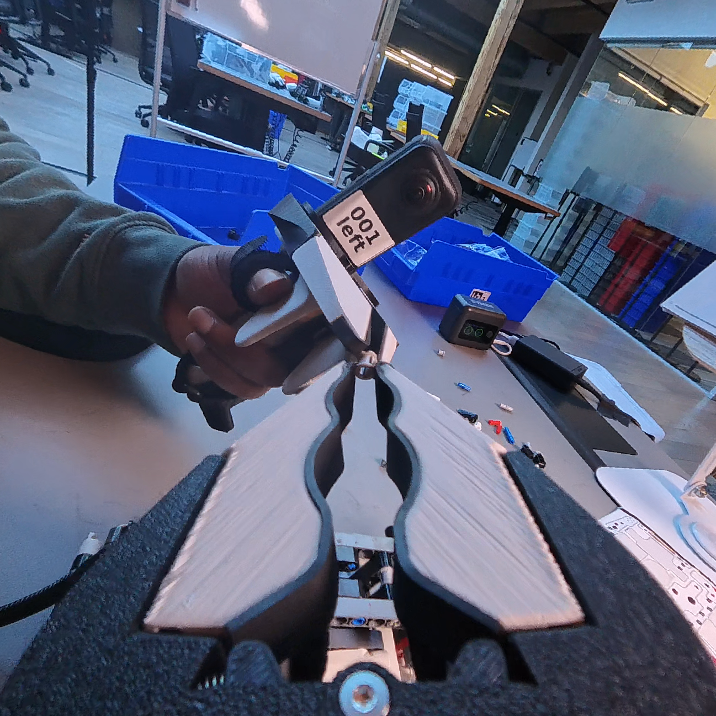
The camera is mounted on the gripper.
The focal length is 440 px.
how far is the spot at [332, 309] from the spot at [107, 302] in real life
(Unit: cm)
21.0 cm
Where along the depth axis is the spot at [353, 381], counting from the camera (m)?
Maybe 0.136 m.
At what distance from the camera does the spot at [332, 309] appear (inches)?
Estimated at 6.5 in.
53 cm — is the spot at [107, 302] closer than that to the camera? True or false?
True.
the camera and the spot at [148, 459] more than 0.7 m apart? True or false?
False.
